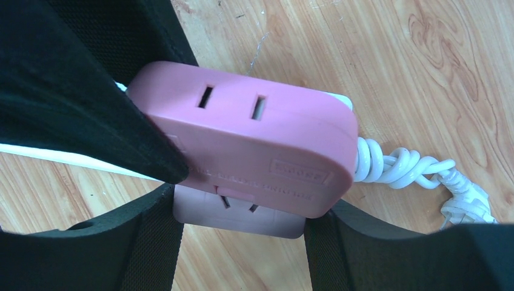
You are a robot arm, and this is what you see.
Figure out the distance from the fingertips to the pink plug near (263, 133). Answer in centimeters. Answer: 9.4 centimeters
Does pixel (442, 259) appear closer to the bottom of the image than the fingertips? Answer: yes
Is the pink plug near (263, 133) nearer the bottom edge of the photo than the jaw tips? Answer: no
